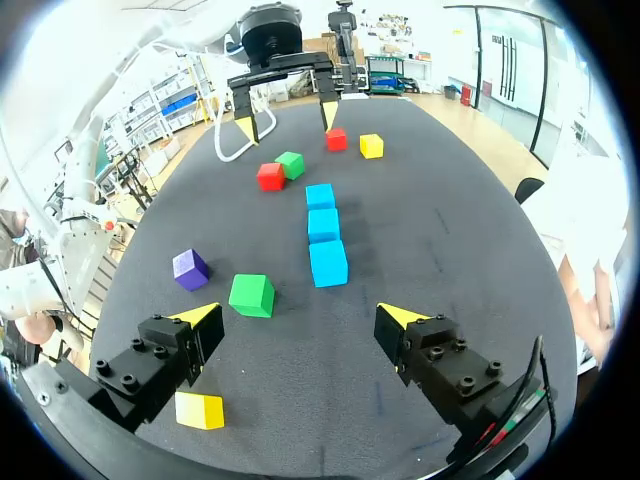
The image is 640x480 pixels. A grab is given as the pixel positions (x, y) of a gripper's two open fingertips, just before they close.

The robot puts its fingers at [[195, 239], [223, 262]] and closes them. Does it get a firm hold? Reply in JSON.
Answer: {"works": false, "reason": "slips"}

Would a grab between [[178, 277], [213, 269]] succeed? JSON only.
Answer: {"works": true}

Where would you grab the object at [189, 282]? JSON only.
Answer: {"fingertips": [[171, 283], [221, 262]]}

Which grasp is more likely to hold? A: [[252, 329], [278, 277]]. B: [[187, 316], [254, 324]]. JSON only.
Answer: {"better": "A", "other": "finger_hits_object"}

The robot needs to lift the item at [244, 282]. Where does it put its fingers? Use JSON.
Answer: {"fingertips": [[248, 340], [255, 265]]}

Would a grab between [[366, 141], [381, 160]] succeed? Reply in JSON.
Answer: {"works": true}

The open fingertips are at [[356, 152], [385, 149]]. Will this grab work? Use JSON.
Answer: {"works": true}

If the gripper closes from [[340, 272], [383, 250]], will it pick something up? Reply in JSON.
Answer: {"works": false, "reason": "finger_hits_object"}

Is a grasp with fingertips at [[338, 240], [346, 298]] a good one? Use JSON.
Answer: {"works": true}

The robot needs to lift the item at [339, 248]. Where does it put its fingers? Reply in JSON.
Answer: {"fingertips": [[302, 271], [356, 265]]}

